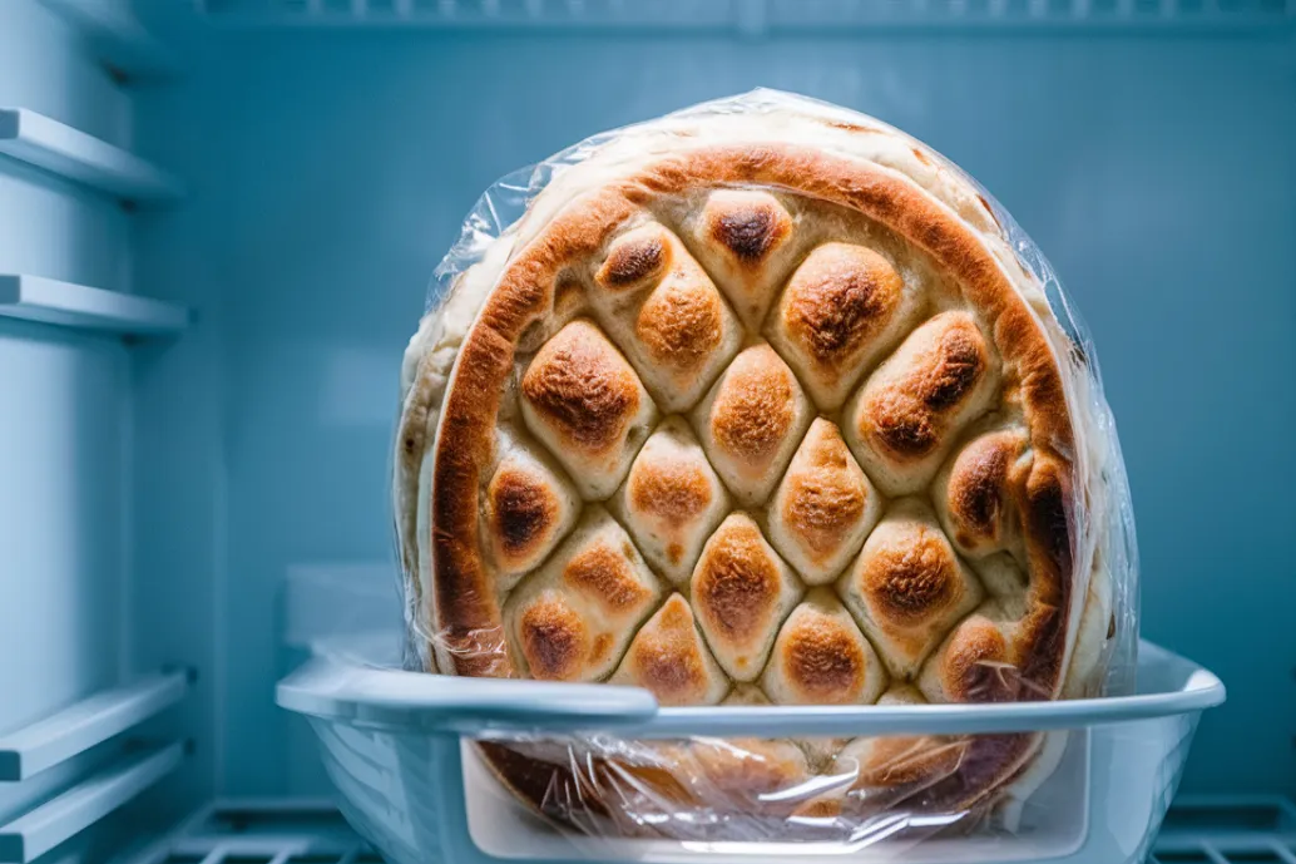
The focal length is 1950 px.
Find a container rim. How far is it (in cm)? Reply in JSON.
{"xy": [646, 717], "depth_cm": 59.4}
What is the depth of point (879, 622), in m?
0.684
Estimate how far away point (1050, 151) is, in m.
0.858
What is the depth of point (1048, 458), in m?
0.677
